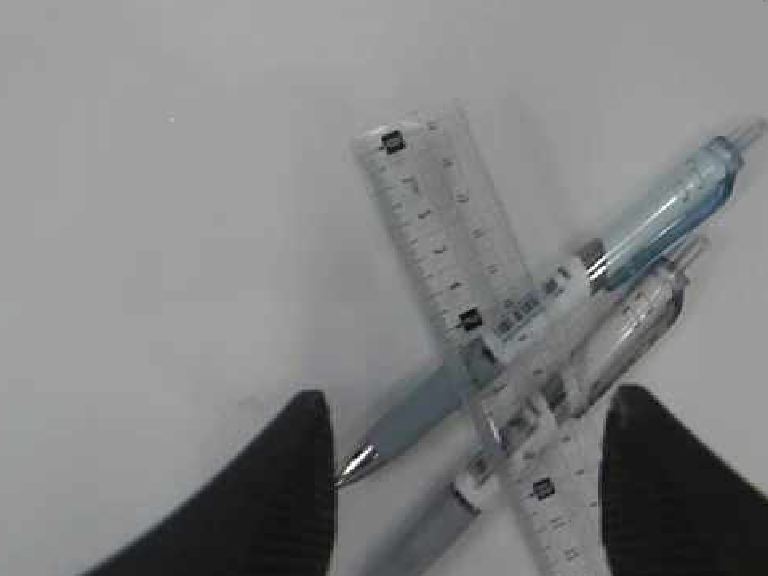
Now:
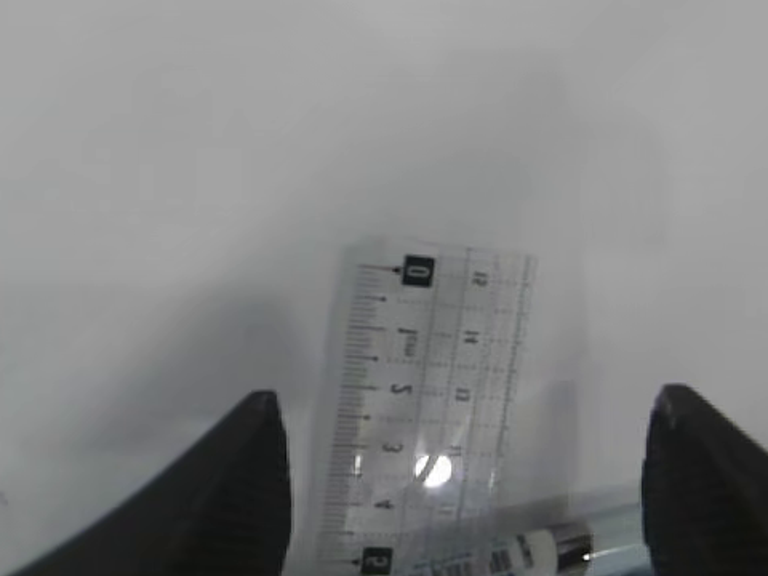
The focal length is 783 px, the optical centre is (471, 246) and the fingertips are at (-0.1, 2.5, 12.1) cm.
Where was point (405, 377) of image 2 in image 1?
[423, 206]
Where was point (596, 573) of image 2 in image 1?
[616, 262]
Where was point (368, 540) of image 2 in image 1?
[458, 310]
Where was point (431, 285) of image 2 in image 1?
[405, 145]
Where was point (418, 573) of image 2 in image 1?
[506, 318]
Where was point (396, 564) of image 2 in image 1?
[483, 316]
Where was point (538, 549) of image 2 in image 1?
[572, 268]
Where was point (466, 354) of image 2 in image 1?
[450, 173]
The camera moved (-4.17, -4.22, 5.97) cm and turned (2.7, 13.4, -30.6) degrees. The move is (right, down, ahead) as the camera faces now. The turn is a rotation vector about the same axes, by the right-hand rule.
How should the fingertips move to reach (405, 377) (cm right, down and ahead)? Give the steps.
Match in image 1: (423, 206)
Lens distortion: small
With the camera's turn undone = (423, 206) rotated by (-2.7, -13.4, 30.6) degrees = (261, 172)
Shift in y = 172 - 377 = -205 px
Pixels from centre = 172 - 246 = -74 px
Depth = (focal length * move down - pixels from centre * move ahead) / shift = (783 * (-4.22) - (-74) * 5.97) / (-205) = (-3304.26 - (-441.78)) / (-205) = -2862.48 / (-205) = 14.0 cm
Right of the camera = (x - centre x) * depth / focal length = (405 - 471) * 14.0 / 783 = -1.2 cm
Down from the camera = (y - centre y) * depth / focal length = (377 - 246) * 14.0 / 783 = 2.3 cm
From the fingertips = (right, down, depth) - fingertips = (-1.2, 2.3, 14.0) - (-0.1, 2.5, 12.1) = (-1.1, -0.2, 1.9) cm
Between the fingers? no
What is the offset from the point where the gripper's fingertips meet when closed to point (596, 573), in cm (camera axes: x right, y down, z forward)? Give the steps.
Match in image 1: (616, 262)
Lens distortion: small
With the camera's turn undone = (616, 262) rotated by (-2.7, -13.4, 30.6) degrees = (402, 320)
Shift in y = 320 - 573 = -253 px
Pixels from centre = 320 - 246 = 74 px
Depth = (focal length * move down - pixels from centre * move ahead) / shift = (783 * (-4.22) - 74 * 5.97) / (-253) = (-3304.26 - 441.78) / (-253) = -3746.04 / (-253) = 14.8 cm
Right of the camera = (x - centre x) * depth / focal length = (596 - 471) * 14.8 / 783 = 2.4 cm
Down from the camera = (y - centre y) * depth / focal length = (573 - 246) * 14.8 / 783 = 6.2 cm
From the fingertips = (right, down, depth) - fingertips = (2.4, 6.2, 14.8) - (-0.1, 2.5, 12.1) = (2.5, 3.7, 2.7) cm
Between the fingers? no
